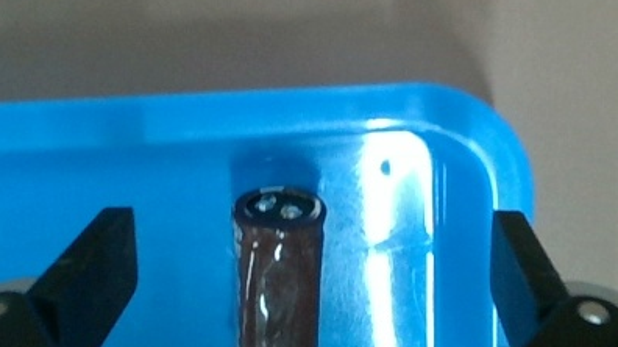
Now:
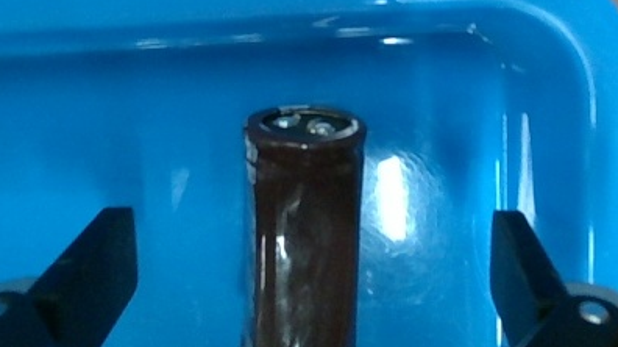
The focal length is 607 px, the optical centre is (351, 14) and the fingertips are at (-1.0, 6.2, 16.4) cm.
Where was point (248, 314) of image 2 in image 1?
out of view
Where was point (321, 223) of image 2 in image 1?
[290, 286]
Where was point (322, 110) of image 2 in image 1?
[293, 190]
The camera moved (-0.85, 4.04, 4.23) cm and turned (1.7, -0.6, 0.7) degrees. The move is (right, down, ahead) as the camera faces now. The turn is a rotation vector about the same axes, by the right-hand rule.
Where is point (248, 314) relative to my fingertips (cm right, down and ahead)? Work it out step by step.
Match in image 1: out of view, so can't triangulate
Depth by eye: about 14.5 cm
Right of the camera = (x - centre x) * depth / focal length = (248 - 351) * 14.5 / 607 = -2.5 cm
Down from the camera = (y - centre y) * depth / focal length = (314 - 14) * 14.5 / 607 = 7.2 cm
From the fingertips = (right, down, depth) - fingertips = (-2.5, 7.2, 14.5) - (-1.0, 6.2, 16.4) = (-1.5, 1.0, -1.9) cm
Would closing now pinch that exact spot? yes
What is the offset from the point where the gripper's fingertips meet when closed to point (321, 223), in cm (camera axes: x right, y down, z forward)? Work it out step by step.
Match in image 1: (290, 286)
Lens distortion: small
Without the rotation = (290, 286) rotated by (-1.7, 0.6, -0.7) degrees = (299, 308)
Parallax in y = 308 - 223 = 85 px
Pixels from centre = 308 - 14 = 294 px
Depth = (focal length * move down - pixels from centre * move ahead) / parallax = (607 * 4.04 - 294 * 4.23) / 85 = (2452.28 - 1243.62) / 85 = 1208.66 / 85 = 14.2 cm
Right of the camera = (x - centre x) * depth / focal length = (321 - 351) * 14.2 / 607 = -0.7 cm
Down from the camera = (y - centre y) * depth / focal length = (223 - 14) * 14.2 / 607 = 4.9 cm
From the fingertips = (right, down, depth) - fingertips = (-0.7, 4.9, 14.2) - (-1.0, 6.2, 16.4) = (0.3, -1.3, -2.2) cm
Would closing now pinch that exact spot? maybe
